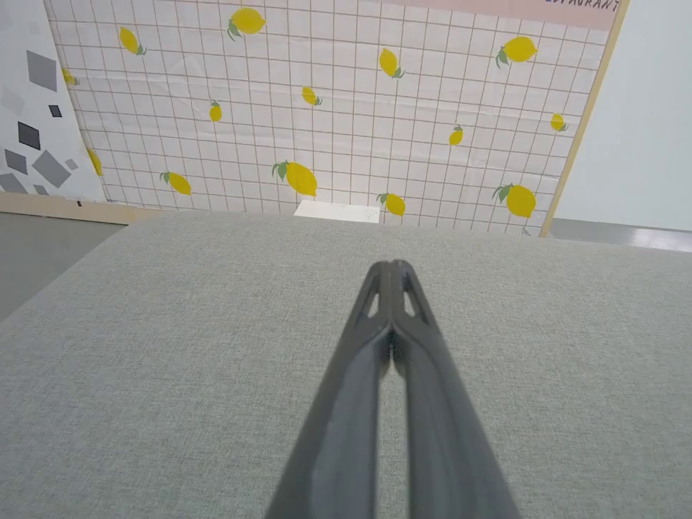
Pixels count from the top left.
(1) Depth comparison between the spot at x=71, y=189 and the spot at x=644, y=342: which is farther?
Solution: I think the spot at x=71, y=189.
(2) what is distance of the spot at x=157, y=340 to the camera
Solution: Its depth is about 11.3 in.
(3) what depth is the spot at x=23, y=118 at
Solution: Looks like 37.4 in.
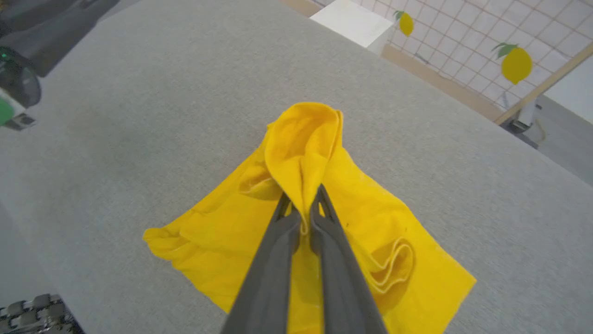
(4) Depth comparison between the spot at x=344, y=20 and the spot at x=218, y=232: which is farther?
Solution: I think the spot at x=344, y=20.
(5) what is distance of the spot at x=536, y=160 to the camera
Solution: Its depth is about 11.2 in.
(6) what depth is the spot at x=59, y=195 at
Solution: Looks like 9.4 in.
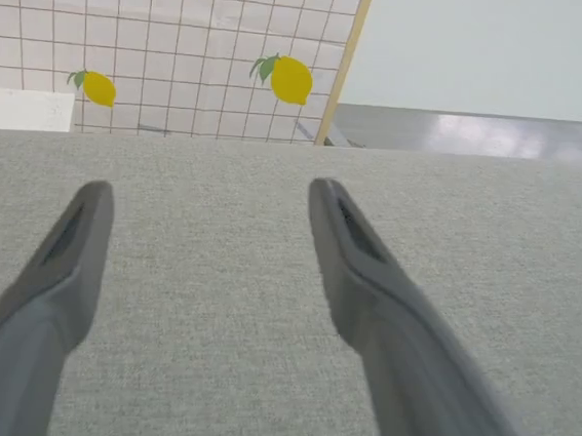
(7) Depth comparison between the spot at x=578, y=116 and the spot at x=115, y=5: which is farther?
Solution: I think the spot at x=578, y=116.
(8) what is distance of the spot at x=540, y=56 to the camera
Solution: Its depth is about 48.1 in.
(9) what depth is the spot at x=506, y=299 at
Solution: Looks like 11.7 in.
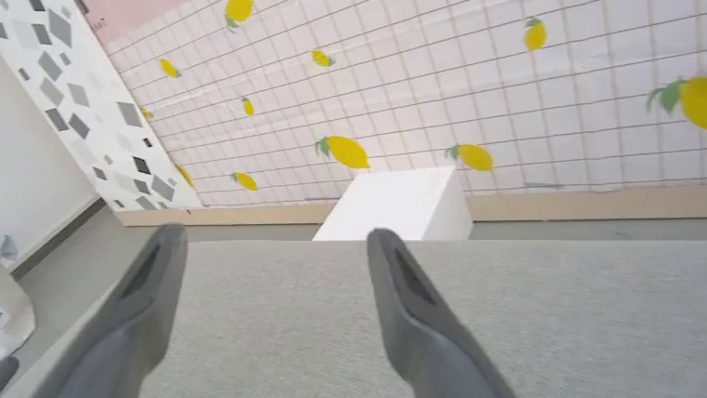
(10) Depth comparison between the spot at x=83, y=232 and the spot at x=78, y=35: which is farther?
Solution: I think the spot at x=83, y=232.
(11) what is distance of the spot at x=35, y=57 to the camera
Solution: Its depth is about 49.3 in.
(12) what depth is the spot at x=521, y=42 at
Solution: Looks like 29.8 in.
